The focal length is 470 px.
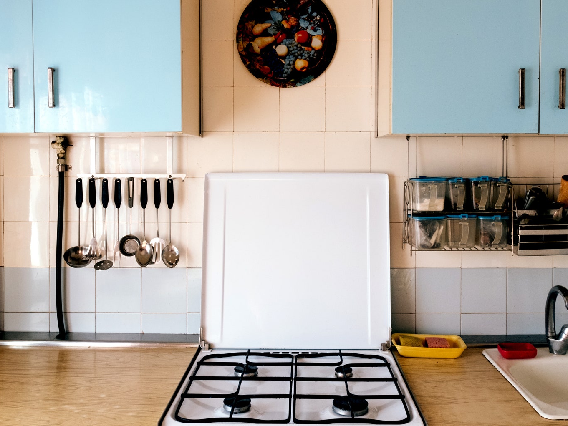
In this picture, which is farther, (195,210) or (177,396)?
(195,210)

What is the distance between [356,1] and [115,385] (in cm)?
159

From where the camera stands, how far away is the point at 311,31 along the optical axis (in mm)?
1763

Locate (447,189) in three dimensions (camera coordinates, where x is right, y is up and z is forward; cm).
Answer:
(60, 9, 170)

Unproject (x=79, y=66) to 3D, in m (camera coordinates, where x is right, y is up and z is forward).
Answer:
(-0.65, 0.46, 1.47)

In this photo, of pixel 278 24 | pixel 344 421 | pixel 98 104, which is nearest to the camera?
pixel 344 421

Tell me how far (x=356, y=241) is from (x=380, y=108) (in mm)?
506

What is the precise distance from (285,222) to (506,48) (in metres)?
0.94

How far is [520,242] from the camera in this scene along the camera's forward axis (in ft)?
5.36

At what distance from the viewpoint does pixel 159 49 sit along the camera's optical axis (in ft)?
4.79

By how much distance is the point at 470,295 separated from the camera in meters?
1.85

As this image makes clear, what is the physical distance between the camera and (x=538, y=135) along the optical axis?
1758 mm

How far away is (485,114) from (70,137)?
59.6 inches

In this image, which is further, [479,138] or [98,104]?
[479,138]

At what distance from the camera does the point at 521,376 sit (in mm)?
1604

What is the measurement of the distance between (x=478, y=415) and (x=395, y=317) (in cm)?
60

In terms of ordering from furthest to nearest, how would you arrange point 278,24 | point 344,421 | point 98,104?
point 278,24 → point 98,104 → point 344,421

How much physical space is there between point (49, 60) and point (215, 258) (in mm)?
867

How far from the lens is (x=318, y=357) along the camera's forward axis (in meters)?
1.67

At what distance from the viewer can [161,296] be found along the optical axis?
187cm

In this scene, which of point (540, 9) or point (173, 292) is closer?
point (540, 9)

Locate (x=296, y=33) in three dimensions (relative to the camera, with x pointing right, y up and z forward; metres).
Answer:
(0.05, 0.69, 1.76)

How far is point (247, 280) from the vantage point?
5.80 ft
